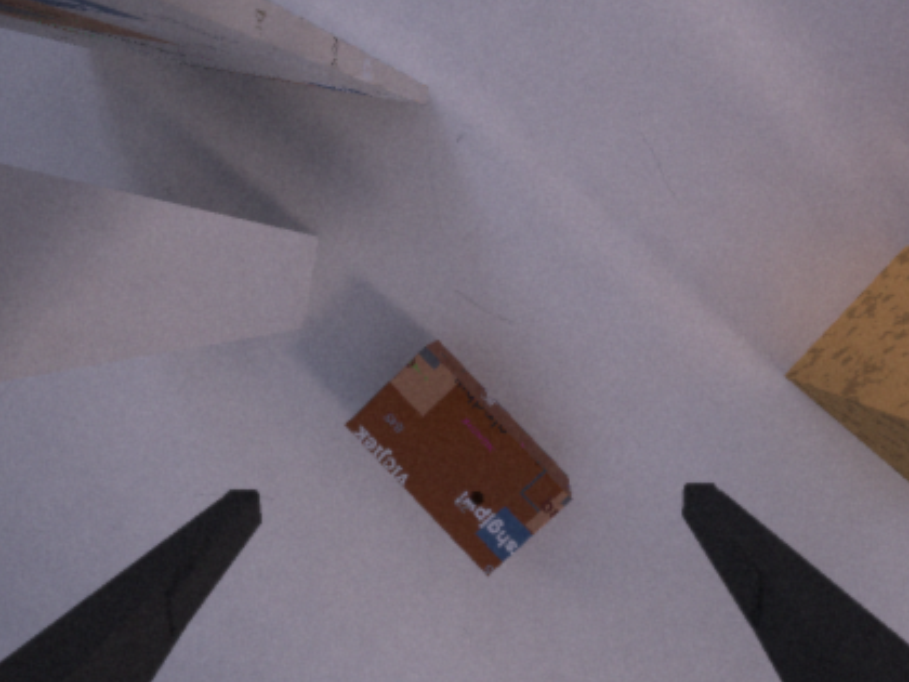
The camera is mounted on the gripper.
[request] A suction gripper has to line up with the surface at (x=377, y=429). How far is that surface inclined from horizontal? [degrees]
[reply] 0
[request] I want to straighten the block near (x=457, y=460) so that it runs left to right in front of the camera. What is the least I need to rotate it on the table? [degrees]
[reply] 46
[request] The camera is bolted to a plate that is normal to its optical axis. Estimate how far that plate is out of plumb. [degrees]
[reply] 79
